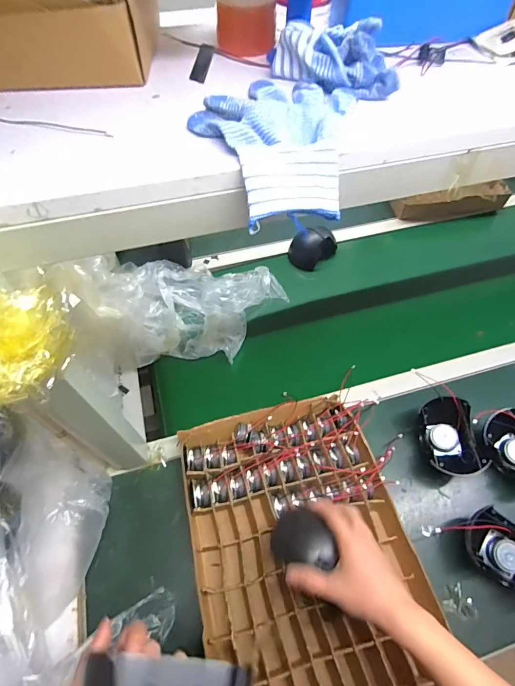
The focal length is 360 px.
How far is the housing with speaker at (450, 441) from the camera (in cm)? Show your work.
Opposite edges: (437, 397), (466, 476)
Physical size ≈ 14.9 cm
Size in pixels = √((466 − 437)² + (476 − 397)²) = 84 px
Depth = focal length × physical size / size in pixels = 360 × 14.9 / 84 = 63.9 cm
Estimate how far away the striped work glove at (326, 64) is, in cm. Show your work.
Opposite edges: (271, 76), (396, 71)
Physical size ≈ 12.0 cm
Size in pixels = √((396 − 271)² + (76 − 71)²) = 125 px
Depth = focal length × physical size / size in pixels = 360 × 12.0 / 125 = 34.6 cm
